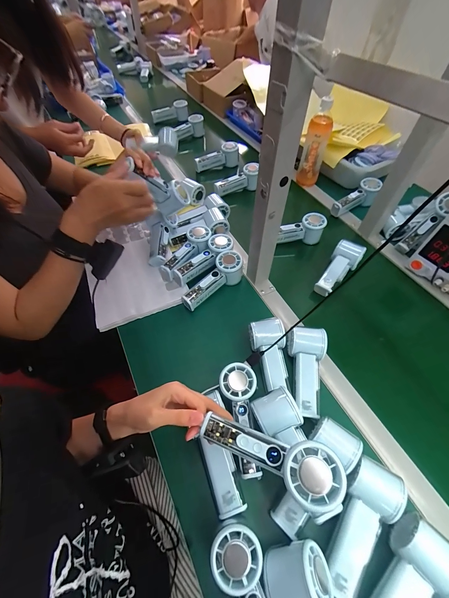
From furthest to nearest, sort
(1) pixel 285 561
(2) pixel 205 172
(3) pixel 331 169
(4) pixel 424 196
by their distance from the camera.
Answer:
(2) pixel 205 172 > (3) pixel 331 169 > (4) pixel 424 196 > (1) pixel 285 561

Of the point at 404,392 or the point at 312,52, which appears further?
the point at 404,392

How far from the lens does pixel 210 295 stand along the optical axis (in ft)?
1.830

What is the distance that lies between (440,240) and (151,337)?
0.637 metres

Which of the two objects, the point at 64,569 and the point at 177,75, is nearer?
the point at 64,569

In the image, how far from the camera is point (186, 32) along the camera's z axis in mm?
2047

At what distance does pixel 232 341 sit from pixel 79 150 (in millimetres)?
670

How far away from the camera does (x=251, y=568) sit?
280 millimetres

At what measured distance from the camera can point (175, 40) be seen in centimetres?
196.4

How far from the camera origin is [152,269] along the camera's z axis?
1.922ft

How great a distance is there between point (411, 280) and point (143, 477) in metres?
0.759

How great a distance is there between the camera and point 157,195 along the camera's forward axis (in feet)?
1.699

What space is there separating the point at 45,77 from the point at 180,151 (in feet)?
1.626

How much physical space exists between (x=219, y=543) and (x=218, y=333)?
332 mm

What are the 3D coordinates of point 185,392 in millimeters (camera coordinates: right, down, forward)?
(-49, 118, 318)

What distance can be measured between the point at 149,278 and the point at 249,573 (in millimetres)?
490

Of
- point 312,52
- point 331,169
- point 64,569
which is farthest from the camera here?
point 331,169

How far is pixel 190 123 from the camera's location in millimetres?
1020

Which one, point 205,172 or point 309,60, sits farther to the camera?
point 205,172

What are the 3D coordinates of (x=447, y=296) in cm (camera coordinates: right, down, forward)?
(48.9, -0.6, 55.4)

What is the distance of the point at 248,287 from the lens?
574mm

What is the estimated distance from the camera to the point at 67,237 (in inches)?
15.83

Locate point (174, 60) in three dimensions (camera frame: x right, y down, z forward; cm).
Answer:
(-32.9, -157.6, 166.8)
